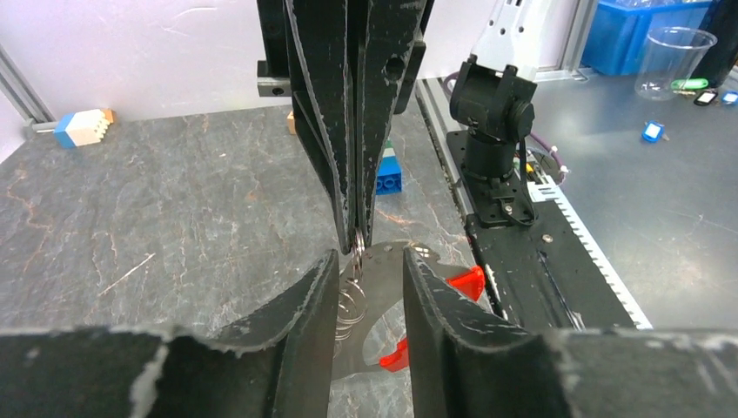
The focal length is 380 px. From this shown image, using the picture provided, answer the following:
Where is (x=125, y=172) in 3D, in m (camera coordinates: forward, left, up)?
(0.569, 0.379, 0.057)

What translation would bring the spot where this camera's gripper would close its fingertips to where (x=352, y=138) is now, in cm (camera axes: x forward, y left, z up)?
(0.1, 0.7, 4.7)

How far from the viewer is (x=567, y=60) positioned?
0.710 meters

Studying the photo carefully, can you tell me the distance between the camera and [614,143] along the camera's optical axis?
1.783ft

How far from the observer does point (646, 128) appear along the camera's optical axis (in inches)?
21.78

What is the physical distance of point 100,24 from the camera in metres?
0.622

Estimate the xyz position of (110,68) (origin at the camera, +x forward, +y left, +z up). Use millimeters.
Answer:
(669, 474, 255)

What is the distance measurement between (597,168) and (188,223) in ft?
1.788

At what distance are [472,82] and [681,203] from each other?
0.970ft

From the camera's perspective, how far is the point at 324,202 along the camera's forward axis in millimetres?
492

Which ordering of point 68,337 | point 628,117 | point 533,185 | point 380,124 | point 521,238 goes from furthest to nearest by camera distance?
point 628,117 > point 533,185 > point 521,238 > point 380,124 > point 68,337

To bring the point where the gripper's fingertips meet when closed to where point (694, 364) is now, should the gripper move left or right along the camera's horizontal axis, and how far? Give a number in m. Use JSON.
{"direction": "right", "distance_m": 0.029}

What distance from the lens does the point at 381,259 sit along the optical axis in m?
0.169

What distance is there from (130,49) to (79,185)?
0.865ft

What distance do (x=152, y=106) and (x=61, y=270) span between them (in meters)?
0.403

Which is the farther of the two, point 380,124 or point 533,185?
point 533,185

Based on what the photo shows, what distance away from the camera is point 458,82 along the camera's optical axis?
42.1cm

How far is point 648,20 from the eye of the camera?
0.618 metres

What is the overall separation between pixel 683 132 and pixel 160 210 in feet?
2.472

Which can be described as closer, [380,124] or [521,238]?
[380,124]

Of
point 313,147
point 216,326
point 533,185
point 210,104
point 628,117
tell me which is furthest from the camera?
point 210,104

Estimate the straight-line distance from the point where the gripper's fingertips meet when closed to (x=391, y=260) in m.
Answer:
0.023

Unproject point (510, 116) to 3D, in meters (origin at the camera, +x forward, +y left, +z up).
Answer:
(0.399, -0.144, 0.100)

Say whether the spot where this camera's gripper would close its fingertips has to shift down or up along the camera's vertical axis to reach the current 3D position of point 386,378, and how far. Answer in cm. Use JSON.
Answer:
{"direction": "down", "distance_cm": 12.6}

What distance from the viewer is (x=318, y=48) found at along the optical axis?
132mm

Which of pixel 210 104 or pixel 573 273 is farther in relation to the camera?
pixel 210 104

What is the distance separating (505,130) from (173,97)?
622 mm
